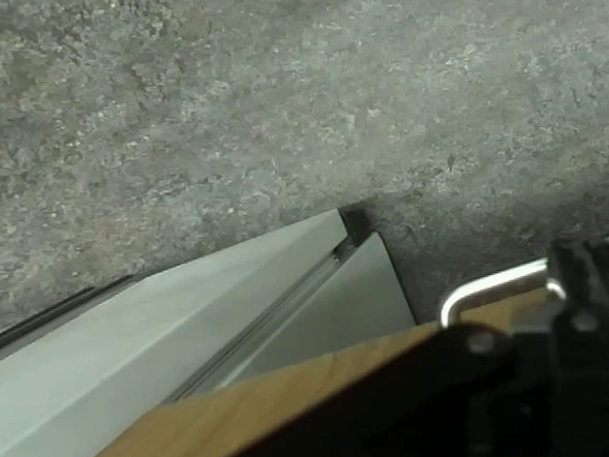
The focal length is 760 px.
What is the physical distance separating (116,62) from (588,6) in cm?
66.4

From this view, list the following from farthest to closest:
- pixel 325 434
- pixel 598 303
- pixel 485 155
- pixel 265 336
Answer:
pixel 485 155 > pixel 265 336 > pixel 598 303 > pixel 325 434

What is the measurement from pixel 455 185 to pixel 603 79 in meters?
0.237

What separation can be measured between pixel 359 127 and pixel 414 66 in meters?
0.112

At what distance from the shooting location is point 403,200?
3.375 ft

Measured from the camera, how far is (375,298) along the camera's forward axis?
3.052ft

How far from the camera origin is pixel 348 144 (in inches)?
40.94

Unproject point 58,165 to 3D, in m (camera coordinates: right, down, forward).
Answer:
(-0.358, -0.095, 1.208)

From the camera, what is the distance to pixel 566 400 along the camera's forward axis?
0.096 m

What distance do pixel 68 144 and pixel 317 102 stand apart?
393mm

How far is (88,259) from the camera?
1.224 m

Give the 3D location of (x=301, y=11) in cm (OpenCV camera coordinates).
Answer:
(-0.3, -29.2, 102.4)

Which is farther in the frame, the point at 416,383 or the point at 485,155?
the point at 485,155

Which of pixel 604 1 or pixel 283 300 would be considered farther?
pixel 604 1

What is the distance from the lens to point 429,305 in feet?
3.432

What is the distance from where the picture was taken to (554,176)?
94.9cm

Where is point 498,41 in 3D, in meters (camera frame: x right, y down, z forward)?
(0.248, -0.240, 0.939)

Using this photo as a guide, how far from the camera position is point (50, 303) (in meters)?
1.265

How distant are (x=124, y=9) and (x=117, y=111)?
0.144m

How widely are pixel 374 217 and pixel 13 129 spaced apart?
0.567 metres

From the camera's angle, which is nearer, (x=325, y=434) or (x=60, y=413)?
(x=325, y=434)

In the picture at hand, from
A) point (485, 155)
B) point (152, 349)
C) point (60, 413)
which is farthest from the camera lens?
point (485, 155)

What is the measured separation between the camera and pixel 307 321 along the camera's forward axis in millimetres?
745
